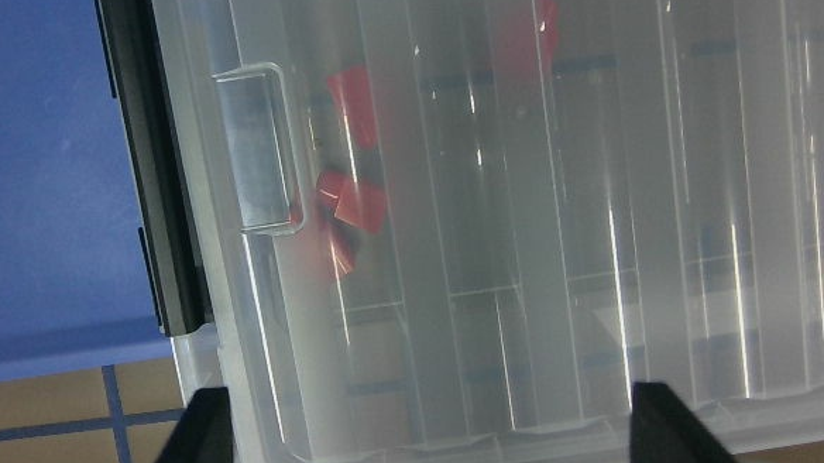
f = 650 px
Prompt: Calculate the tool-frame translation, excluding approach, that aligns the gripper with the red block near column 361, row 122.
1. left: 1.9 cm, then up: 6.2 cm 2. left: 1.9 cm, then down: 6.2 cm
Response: 1.

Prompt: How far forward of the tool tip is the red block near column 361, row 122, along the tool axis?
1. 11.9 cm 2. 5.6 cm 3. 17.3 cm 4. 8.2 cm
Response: 1.

